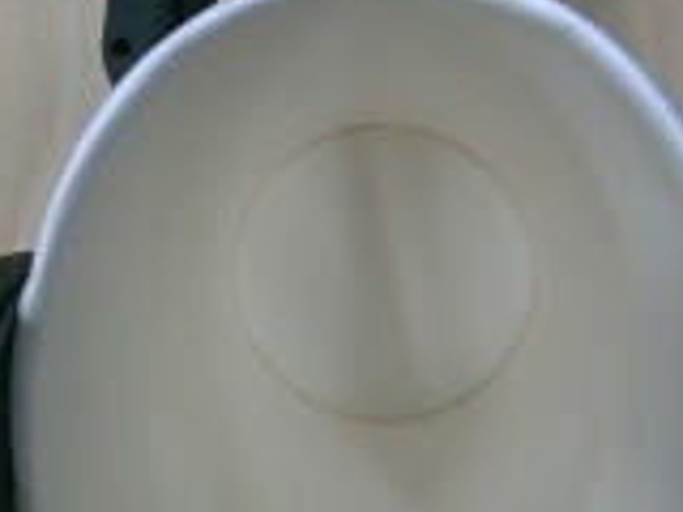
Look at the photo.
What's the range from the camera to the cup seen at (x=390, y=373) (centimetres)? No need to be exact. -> 12
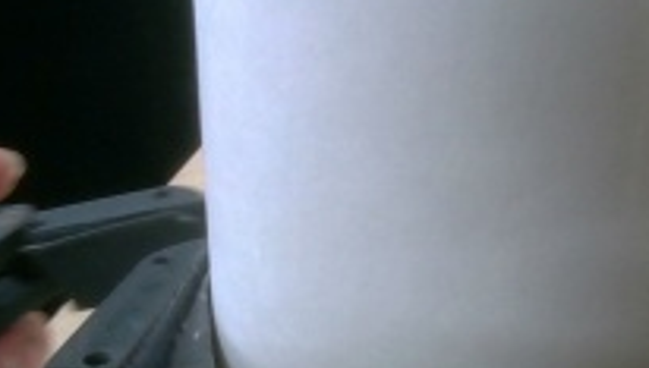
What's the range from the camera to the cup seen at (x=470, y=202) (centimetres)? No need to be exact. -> 5
